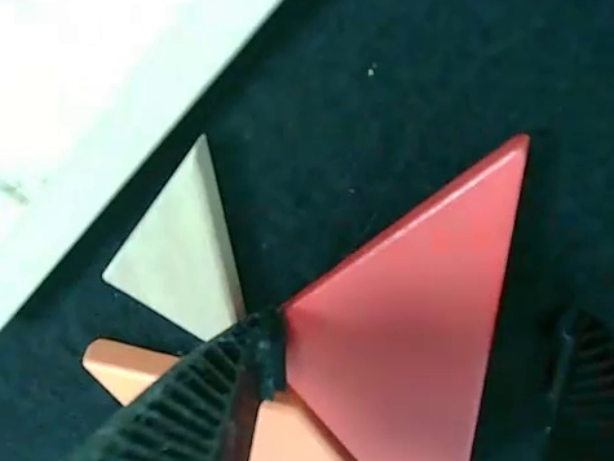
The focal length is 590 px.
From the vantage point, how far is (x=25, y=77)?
98mm

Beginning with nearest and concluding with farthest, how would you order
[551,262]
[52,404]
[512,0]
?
[512,0] < [551,262] < [52,404]

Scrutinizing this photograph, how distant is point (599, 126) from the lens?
95mm

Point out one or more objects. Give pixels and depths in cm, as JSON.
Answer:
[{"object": "natural-wood triangle", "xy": [179, 253], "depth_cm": 11.5}, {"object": "square wooden tray", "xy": [96, 188], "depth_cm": 10.7}, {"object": "red triangle", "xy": [431, 292], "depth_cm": 10.8}]

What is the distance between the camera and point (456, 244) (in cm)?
10.2

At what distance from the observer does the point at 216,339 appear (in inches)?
4.41

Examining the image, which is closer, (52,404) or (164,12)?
(164,12)

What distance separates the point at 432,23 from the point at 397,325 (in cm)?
5.5

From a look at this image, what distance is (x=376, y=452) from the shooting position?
0.439 feet

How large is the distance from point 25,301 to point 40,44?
0.06 m

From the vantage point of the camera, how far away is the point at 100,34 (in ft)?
0.30

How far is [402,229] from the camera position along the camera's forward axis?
0.10 meters

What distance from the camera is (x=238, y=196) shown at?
10.9cm

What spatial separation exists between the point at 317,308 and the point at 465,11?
59mm

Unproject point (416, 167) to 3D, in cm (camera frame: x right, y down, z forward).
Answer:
(1.9, -1.1, 10.2)

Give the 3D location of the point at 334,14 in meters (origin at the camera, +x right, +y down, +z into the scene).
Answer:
(0.004, -0.033, 0.091)

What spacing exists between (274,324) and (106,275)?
0.121ft

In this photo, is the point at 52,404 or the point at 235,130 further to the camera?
the point at 52,404
